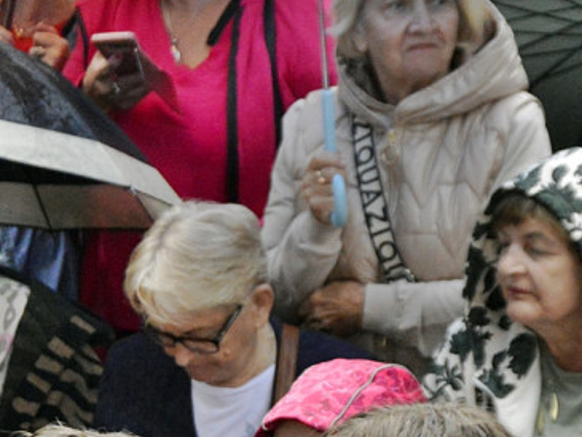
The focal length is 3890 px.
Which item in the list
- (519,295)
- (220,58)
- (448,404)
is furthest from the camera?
(220,58)

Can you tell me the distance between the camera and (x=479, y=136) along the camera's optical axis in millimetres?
9963

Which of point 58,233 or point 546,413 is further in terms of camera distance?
point 58,233

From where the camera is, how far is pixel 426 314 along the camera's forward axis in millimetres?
9816

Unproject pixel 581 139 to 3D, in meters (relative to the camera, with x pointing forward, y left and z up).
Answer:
(10.62, -0.79, 0.21)

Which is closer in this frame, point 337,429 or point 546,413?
point 337,429

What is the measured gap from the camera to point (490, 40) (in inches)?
397

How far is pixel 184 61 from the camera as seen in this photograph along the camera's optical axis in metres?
10.7

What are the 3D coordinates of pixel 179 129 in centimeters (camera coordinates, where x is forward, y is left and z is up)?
(1057, 30, 24)

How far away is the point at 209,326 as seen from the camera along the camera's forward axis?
359 inches

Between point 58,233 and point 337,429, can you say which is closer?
point 337,429

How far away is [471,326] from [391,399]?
84cm

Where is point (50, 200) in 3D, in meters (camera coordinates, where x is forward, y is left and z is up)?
(10.26, 0.64, 0.05)

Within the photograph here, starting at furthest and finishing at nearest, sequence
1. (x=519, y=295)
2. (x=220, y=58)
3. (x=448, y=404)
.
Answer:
(x=220, y=58) → (x=519, y=295) → (x=448, y=404)

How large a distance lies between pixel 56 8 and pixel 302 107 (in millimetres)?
1638

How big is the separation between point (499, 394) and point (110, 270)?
2289 millimetres

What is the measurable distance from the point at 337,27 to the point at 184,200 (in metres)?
0.61

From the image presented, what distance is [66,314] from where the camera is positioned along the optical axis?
32.8 ft

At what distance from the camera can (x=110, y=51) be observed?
10198 millimetres

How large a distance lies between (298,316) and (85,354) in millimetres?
579

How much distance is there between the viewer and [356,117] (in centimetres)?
1025

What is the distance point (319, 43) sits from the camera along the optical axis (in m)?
10.6

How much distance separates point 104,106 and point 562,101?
4.11 ft
